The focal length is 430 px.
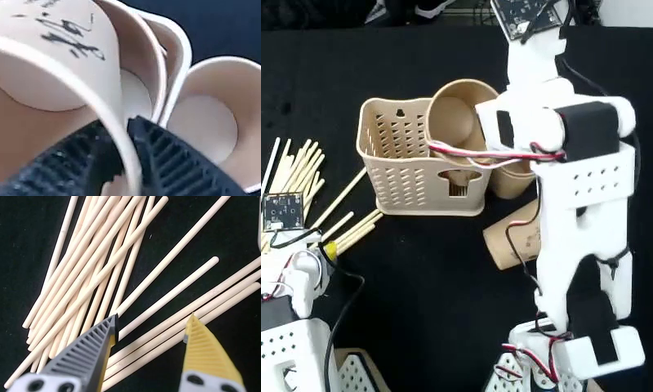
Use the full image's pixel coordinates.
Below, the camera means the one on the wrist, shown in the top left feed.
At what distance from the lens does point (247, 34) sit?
1.083 ft

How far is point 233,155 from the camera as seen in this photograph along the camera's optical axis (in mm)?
323

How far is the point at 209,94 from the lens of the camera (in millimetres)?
327

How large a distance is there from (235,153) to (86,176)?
23.7 cm

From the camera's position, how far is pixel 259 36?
0.330 m

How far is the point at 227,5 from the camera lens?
0.332 meters

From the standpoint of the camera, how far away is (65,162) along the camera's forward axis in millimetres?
109

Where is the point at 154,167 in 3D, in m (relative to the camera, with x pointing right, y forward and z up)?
(0.006, 0.110, -0.017)

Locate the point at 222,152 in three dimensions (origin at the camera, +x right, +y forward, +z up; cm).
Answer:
(6.9, 32.9, -4.1)

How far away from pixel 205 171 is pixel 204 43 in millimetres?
235

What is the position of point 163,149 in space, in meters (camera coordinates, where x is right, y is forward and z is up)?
(0.009, 0.117, -0.014)

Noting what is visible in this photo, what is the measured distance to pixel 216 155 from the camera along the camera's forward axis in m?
0.328

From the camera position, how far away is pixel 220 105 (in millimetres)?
330

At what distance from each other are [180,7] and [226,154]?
0.117 meters

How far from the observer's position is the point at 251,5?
0.332m
